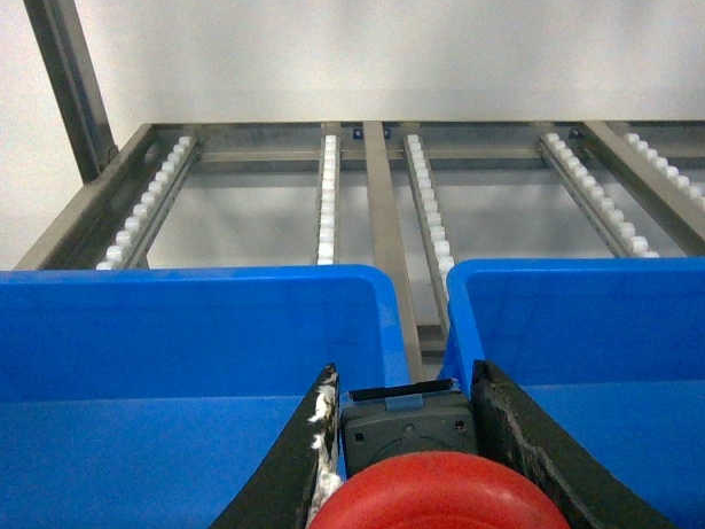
How much distance separates the camera from the spot at pixel [368, 327] in mm? Answer in a sentence. Answer: From where the picture was taken, the spot at pixel [368, 327] is about 383mm away.
Please give distance of the spot at pixel [368, 327] from the spot at pixel [244, 450]. In mm, please. Answer in a sentence. Answer: The actual distance between the spot at pixel [368, 327] and the spot at pixel [244, 450] is close to 166mm.
In this image, is the spot at pixel [192, 157] over 600mm away from the camera? Answer: yes
The spot at pixel [93, 382] to the spot at pixel [531, 212], how far in mm? Answer in a sentence. Answer: Measured point to point, the spot at pixel [93, 382] and the spot at pixel [531, 212] are 917mm apart.
